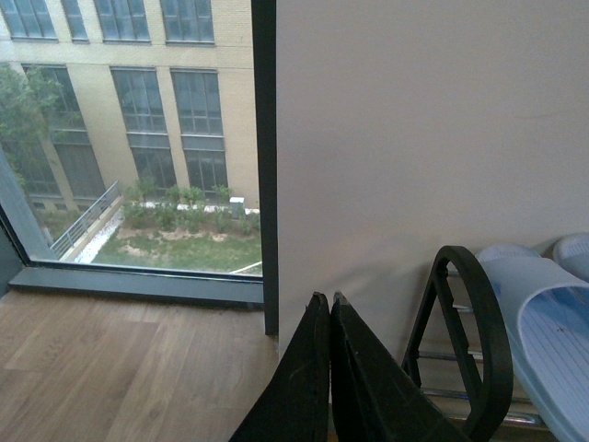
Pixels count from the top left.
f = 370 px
- Estimate the distance from the camera to point (316, 329).
- 3.1 inches.
- Point (523, 24) and point (161, 290): how much farther off is the second one?
- Point (161, 290) is farther by 28.6 inches.
- What's the z-distance of point (409, 224) from the camera?
- Depth: 17.4 inches.
- Which has the lower depth value, point (560, 248) or point (68, 310)?
- point (560, 248)
- what is distance of point (214, 378) to the camera
- About 33.6 inches from the camera.
- Now find how far point (214, 378) is from point (68, 310).
- My estimate is 19.5 inches.
- I'm wondering how far point (523, 24) is from point (409, 224).
- approx 8.8 inches
